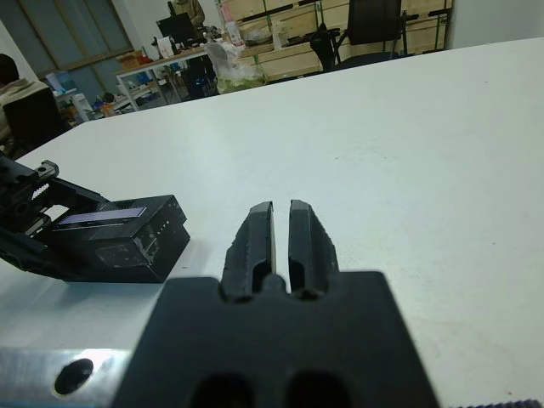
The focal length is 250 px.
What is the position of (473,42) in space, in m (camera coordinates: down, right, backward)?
(-1.410, 1.551, -1.973)

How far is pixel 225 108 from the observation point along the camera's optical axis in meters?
0.541

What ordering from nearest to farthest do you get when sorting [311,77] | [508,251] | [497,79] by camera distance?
[508,251], [497,79], [311,77]

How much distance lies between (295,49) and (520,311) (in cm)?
267.1

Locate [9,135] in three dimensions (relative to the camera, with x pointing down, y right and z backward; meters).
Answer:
(-0.535, -1.758, -1.567)

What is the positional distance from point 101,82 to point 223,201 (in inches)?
214.55

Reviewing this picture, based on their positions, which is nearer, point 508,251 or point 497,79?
point 508,251

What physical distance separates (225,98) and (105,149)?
287 mm

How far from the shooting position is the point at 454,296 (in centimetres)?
13.4

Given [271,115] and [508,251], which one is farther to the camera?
[271,115]

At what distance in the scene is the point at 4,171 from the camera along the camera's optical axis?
7.01 inches

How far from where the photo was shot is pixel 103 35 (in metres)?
4.169

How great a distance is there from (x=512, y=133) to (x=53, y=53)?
5.413 metres

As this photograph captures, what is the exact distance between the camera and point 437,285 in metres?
0.141

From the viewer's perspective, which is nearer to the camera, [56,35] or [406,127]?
[406,127]

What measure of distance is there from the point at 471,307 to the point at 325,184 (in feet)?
0.479

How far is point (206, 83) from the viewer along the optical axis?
360.4 cm

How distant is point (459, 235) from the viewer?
0.534 ft

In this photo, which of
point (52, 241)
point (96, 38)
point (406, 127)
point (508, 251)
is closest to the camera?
point (508, 251)

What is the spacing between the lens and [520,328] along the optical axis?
11.5cm

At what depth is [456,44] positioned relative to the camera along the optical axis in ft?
6.624

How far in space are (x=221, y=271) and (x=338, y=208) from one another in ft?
0.348

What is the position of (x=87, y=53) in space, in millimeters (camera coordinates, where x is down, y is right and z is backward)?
(-2669, -3136, -3980)
